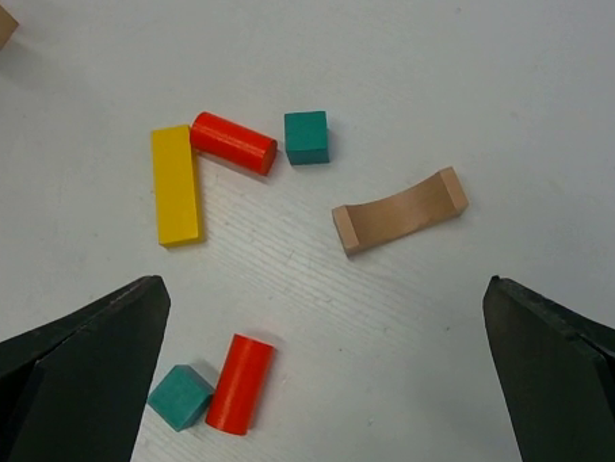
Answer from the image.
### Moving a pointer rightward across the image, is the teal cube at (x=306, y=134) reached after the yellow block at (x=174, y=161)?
yes

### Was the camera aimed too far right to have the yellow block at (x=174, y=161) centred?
yes

